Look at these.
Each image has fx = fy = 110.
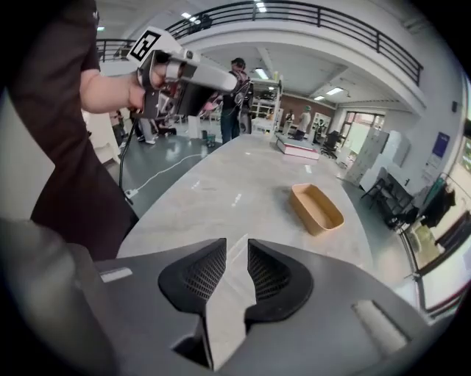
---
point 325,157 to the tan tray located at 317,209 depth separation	12.1 feet.
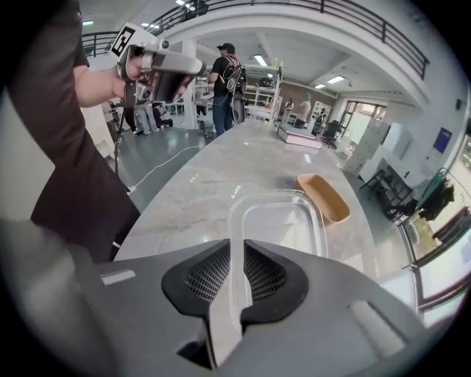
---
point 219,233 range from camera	0.7 feet.
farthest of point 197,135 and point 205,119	Point 205,119.
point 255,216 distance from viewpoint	0.8 feet.
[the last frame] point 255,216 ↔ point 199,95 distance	11.1 feet.
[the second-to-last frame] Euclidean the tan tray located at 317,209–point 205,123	13.1 feet.
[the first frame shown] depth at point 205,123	11.0 feet.
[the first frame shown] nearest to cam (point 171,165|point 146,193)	Point 146,193.
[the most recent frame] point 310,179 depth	1.1 feet.
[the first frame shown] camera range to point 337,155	13.6 feet.
